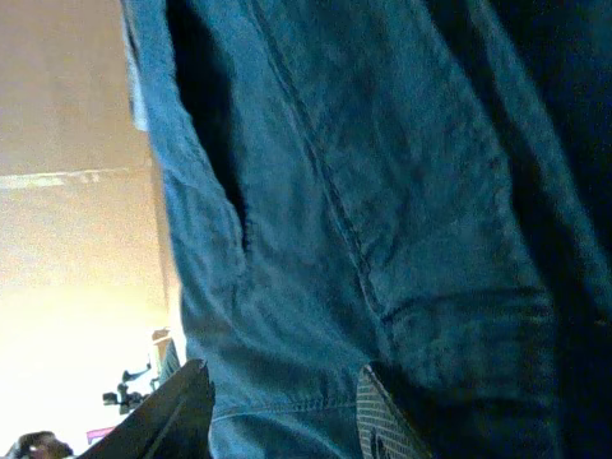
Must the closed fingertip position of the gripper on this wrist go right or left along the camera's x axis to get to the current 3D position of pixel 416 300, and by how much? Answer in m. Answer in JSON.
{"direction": "right", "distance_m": 0.030}

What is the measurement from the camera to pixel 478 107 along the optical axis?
8.2cm

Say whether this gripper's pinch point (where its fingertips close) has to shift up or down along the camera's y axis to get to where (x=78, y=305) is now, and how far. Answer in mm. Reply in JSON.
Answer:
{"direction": "down", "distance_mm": 142}

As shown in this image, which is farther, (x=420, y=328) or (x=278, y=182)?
(x=278, y=182)

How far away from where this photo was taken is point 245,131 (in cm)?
15.0

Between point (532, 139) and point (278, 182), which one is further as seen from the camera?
point (278, 182)

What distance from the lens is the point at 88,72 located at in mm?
790

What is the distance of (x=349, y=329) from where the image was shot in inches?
4.32

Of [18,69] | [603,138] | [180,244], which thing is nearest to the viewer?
[603,138]

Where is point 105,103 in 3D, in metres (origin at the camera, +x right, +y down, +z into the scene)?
(-0.412, -0.258, 0.823)

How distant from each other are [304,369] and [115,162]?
87.0 cm

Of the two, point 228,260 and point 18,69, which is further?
point 18,69

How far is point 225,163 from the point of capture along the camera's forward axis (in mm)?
164

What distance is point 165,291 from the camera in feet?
3.267

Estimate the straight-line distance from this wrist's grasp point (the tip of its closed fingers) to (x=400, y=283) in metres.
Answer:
0.035

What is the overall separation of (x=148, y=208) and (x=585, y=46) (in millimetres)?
963

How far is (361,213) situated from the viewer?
0.103 meters

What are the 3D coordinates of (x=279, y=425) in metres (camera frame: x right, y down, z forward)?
(-0.009, 0.064, 0.135)

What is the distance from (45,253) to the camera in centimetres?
86.3

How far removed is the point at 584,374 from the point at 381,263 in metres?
0.044

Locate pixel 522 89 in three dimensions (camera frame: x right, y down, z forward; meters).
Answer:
(0.039, -0.025, 0.076)

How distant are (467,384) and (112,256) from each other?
977 mm

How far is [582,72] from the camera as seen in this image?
6.7 cm

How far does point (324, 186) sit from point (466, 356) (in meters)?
0.053

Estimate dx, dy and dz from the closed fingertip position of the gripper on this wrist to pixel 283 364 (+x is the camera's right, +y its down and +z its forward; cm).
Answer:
(-0.2, 0.9, 3.9)

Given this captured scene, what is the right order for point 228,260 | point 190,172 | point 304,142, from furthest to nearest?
1. point 190,172
2. point 228,260
3. point 304,142
